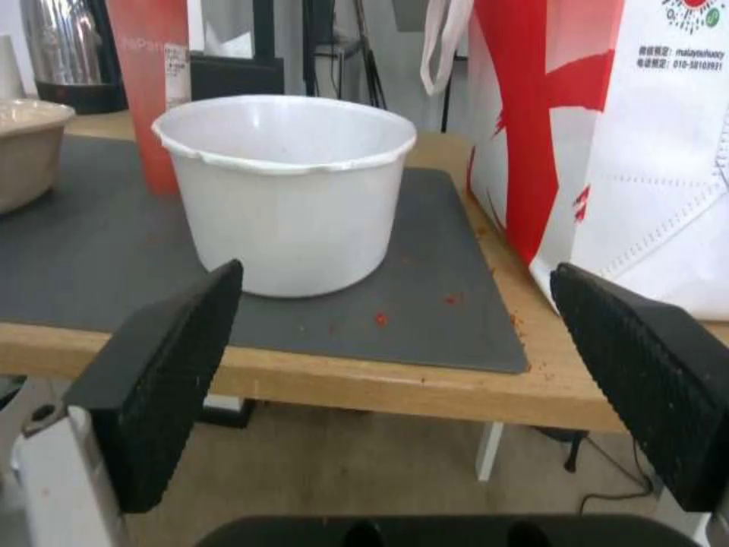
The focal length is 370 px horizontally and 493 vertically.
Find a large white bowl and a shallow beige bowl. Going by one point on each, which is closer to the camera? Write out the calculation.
Large white bowl: at (285, 191), depth ≈ 25.4 cm
Shallow beige bowl: at (26, 148), depth ≈ 36.5 cm
Comparison: 25.4 < 36.5
Closer to the camera: large white bowl
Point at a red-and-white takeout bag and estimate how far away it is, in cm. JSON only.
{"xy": [607, 137], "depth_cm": 27.5}
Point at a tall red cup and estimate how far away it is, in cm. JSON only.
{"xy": [152, 84], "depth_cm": 40.3}
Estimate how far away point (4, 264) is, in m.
0.313
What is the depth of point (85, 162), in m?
0.521
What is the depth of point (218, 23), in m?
0.861
